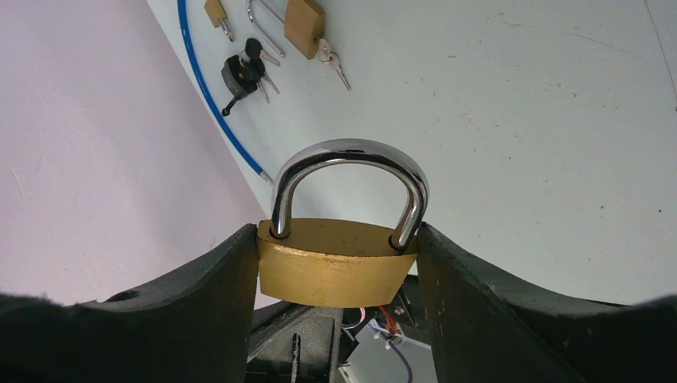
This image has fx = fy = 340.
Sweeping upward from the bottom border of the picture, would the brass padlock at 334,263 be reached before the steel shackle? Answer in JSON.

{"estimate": "yes"}

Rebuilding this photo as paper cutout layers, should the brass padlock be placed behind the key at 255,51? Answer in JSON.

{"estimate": "no"}

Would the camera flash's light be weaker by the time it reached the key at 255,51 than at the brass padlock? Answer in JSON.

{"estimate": "yes"}

